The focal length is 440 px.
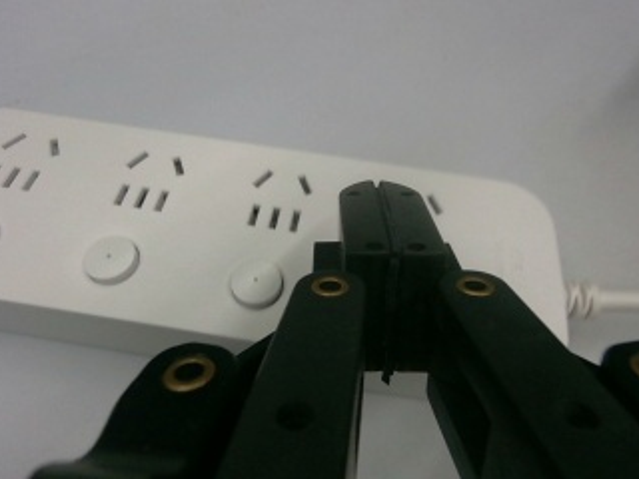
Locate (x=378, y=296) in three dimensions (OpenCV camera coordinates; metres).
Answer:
(0.011, 0.011, 0.083)

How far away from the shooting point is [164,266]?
12.7cm

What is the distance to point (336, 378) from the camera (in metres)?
0.06

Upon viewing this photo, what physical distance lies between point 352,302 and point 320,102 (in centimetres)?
15.4

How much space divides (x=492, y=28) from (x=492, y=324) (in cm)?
22.9

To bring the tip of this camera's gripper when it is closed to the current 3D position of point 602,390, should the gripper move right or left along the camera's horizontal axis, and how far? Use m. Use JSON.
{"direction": "right", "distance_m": 0.019}

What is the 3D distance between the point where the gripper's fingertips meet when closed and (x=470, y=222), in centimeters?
4.0

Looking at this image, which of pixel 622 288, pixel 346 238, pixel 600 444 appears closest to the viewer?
pixel 600 444

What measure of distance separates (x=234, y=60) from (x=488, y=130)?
12.9cm

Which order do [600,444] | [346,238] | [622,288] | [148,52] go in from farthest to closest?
[148,52]
[622,288]
[346,238]
[600,444]

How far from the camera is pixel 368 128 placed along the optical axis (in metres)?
0.20

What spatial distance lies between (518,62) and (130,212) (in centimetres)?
20.4

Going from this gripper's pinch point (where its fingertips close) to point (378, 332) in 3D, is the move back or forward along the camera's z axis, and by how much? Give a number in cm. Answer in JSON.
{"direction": "back", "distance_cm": 2.5}

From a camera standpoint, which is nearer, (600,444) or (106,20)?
(600,444)

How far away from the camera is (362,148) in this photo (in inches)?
7.49

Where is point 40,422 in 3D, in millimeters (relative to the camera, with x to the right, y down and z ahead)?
(-83, 54, 133)

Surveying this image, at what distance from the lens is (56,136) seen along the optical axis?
5.95 inches

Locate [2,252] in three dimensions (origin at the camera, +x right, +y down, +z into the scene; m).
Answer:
(-0.090, 0.004, 0.129)

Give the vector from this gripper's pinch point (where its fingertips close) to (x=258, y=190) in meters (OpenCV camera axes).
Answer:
(-0.036, -0.018, 0.030)

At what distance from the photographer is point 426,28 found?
237mm

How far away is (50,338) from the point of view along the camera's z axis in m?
0.14

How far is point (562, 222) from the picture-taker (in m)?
0.17

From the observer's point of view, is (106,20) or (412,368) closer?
(412,368)

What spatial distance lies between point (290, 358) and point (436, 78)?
19.4cm

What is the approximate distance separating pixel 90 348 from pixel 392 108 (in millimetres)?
158

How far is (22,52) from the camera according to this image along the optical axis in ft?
0.72

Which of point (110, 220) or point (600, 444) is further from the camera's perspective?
point (110, 220)
